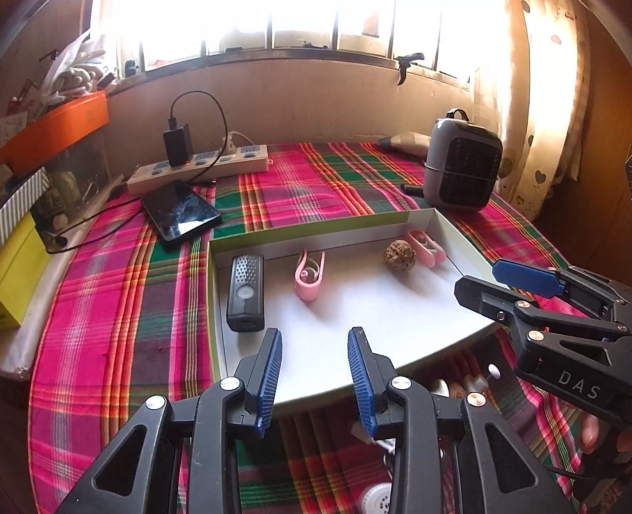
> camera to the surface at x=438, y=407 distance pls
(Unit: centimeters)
Somewhere near 6.5 centimeters.
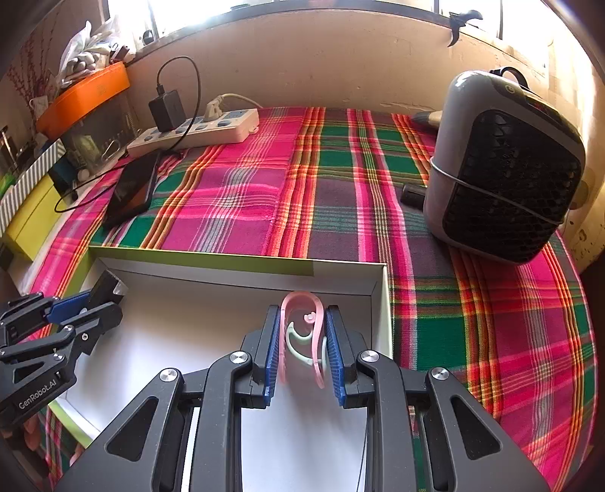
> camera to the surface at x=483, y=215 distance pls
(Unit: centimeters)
Somewhere near 11.7 centimeters.
